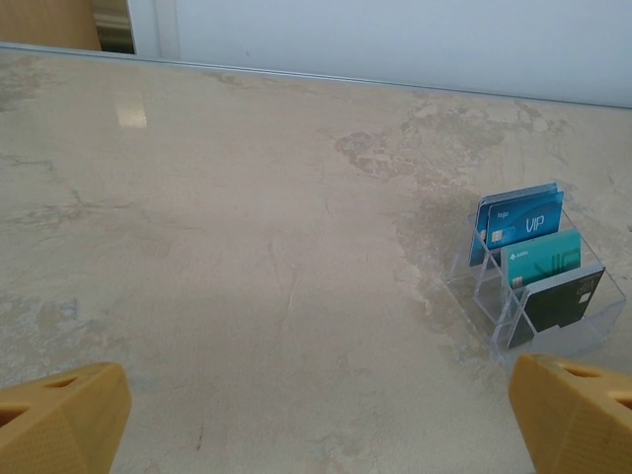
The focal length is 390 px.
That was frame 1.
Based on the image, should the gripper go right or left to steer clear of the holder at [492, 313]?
Left.

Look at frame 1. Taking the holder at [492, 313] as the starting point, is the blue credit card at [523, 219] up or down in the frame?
Up.

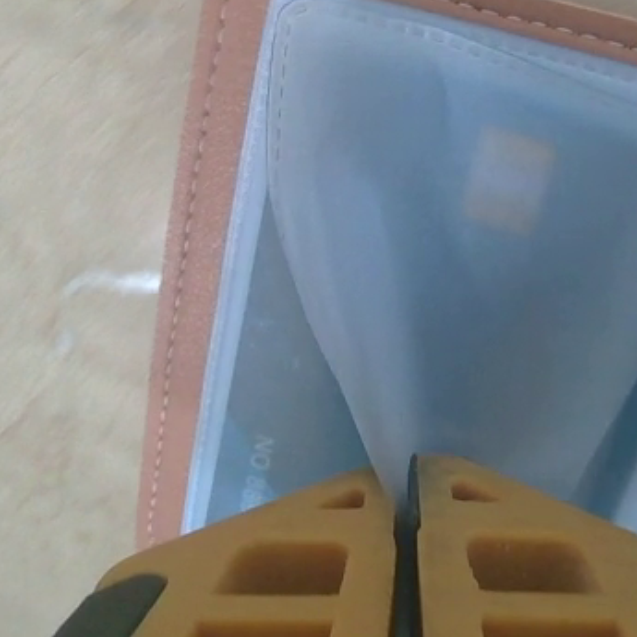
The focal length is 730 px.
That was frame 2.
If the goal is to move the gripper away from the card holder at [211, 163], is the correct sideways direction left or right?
Right.

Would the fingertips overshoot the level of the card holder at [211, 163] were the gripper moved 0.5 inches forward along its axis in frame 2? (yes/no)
No.

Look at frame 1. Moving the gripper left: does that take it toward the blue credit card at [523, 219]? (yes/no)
No.

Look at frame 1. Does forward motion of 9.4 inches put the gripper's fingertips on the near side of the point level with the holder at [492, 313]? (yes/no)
No.

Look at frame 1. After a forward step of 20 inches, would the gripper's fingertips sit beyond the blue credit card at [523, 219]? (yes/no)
Yes.

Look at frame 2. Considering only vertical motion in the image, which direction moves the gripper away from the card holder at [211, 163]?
Down.

